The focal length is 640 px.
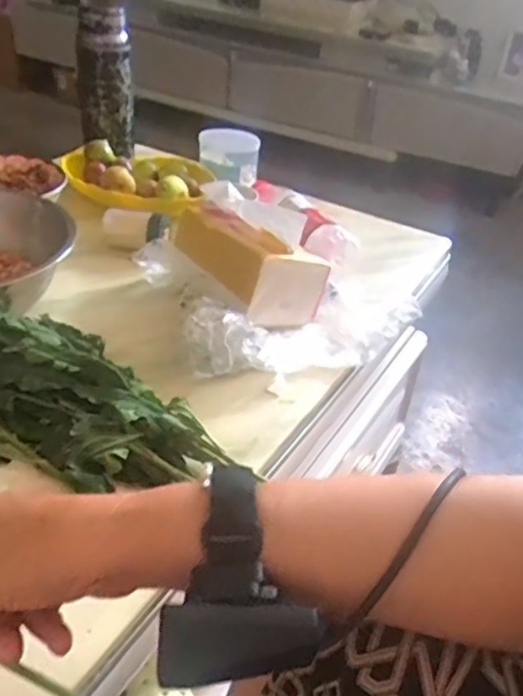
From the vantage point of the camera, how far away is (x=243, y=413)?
1.954ft

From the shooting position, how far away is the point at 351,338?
68.9 cm

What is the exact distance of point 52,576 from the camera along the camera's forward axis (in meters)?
0.299

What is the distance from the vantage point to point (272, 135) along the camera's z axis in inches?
97.27

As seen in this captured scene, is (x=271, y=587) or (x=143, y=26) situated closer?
(x=271, y=587)

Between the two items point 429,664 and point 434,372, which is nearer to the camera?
point 429,664

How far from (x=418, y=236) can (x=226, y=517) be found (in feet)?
2.444

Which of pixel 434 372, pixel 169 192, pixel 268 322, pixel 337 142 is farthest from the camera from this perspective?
pixel 337 142

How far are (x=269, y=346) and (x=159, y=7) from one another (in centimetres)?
218.4

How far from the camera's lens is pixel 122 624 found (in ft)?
1.353

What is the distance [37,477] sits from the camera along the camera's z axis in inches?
20.07

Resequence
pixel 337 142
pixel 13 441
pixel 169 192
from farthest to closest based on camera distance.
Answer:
1. pixel 337 142
2. pixel 169 192
3. pixel 13 441

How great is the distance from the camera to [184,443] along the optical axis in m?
0.515

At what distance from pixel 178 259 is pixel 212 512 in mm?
446

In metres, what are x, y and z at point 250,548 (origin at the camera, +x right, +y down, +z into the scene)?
(-0.005, 0.094, 0.295)

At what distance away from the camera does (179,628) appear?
10.83 inches

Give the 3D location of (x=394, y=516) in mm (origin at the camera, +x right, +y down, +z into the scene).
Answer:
(64, 80, 300)

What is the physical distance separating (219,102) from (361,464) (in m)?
1.991

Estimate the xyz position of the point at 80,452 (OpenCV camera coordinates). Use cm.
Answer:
(-14.0, 8.1, 49.5)

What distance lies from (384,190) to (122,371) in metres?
2.143

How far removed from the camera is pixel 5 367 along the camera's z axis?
0.557m

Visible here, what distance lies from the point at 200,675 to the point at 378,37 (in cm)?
221.9

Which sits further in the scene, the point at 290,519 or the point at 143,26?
the point at 143,26
